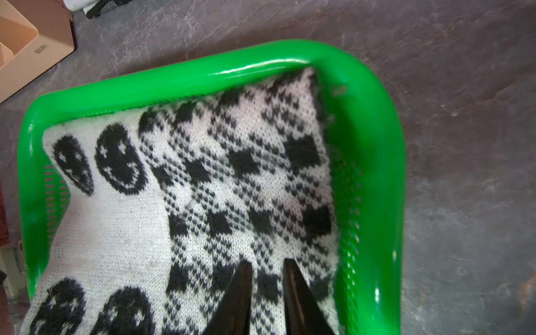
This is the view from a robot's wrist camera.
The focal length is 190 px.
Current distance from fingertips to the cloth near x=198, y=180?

Estimated at 0.081 meters.

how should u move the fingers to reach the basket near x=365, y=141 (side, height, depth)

You'd move 0.052 meters to the right, 0.054 meters up and 0.031 meters forward.

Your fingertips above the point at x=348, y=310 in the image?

Yes.

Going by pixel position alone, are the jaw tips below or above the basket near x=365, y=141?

The jaw tips appear below the basket near x=365, y=141 in the photo.

